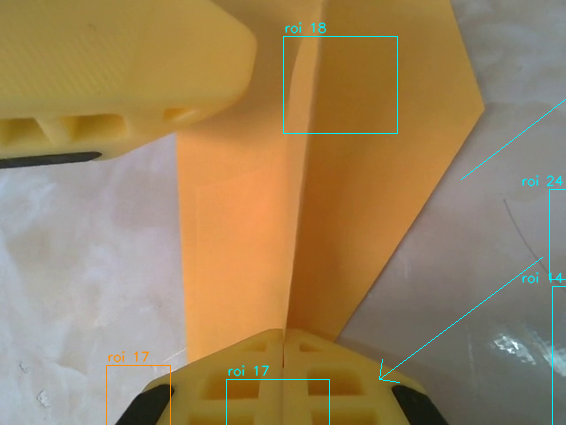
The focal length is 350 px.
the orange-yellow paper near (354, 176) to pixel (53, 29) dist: 2.9 inches
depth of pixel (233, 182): 4.5 inches
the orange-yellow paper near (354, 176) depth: 3.9 inches
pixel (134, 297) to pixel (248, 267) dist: 1.7 inches
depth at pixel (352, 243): 3.8 inches
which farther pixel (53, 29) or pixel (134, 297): pixel (134, 297)
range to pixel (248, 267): 4.2 inches
